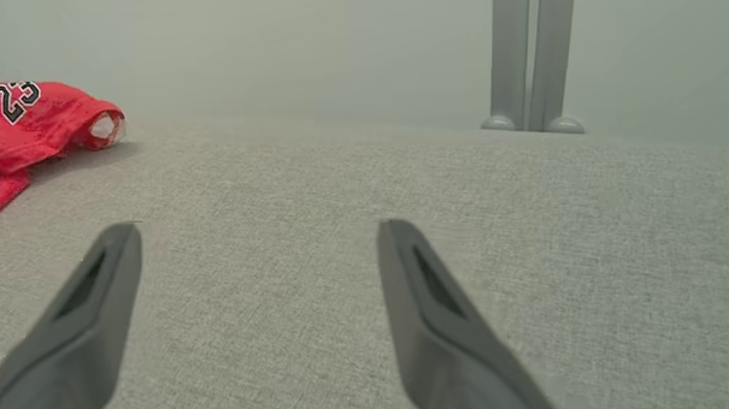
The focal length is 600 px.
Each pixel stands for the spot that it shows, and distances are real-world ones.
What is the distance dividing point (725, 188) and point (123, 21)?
758 mm

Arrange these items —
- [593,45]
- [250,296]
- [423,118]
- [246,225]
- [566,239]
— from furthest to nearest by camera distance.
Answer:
1. [423,118]
2. [593,45]
3. [246,225]
4. [566,239]
5. [250,296]

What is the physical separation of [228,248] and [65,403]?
0.828 feet

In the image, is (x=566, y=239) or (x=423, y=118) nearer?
(x=566, y=239)

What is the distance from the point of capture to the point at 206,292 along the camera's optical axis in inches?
11.42

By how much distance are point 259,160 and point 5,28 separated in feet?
2.523

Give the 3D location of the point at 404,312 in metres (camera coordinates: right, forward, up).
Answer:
(0.006, 0.094, -0.016)

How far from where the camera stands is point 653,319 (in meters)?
0.262

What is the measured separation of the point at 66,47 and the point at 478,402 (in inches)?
38.64

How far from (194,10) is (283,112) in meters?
0.185

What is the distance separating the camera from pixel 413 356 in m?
0.090

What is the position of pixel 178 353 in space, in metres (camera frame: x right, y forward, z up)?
(-0.082, 0.258, -0.067)

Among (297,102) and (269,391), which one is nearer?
(269,391)

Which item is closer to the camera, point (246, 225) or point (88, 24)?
point (246, 225)

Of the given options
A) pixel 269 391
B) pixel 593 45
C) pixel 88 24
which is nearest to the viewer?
pixel 269 391

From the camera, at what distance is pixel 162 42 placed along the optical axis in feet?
2.686

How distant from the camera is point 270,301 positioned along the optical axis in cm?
28.1

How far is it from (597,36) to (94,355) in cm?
66.2

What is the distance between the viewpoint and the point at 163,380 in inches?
9.66

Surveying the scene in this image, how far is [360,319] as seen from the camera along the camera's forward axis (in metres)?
0.268

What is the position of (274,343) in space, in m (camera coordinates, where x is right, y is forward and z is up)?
(-0.039, 0.259, -0.061)

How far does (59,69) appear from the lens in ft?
2.992

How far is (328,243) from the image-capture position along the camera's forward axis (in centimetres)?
31.7
